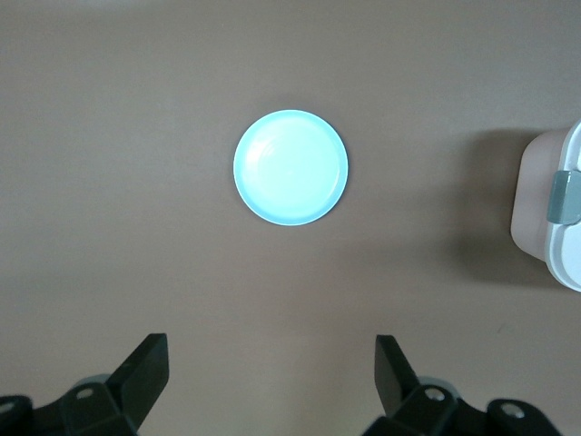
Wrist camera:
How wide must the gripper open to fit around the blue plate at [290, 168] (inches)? 7.3 in.
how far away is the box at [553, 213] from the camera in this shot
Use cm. 42.9 cm.
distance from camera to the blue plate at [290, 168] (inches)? 22.8 in.
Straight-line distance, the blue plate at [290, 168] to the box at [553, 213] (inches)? 14.4 in.
